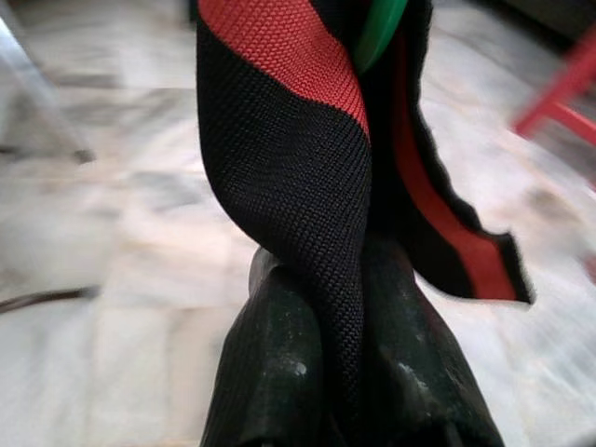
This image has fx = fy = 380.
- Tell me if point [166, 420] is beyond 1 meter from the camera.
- Nope
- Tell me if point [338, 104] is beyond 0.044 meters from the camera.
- Yep
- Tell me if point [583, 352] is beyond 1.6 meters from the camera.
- Nope
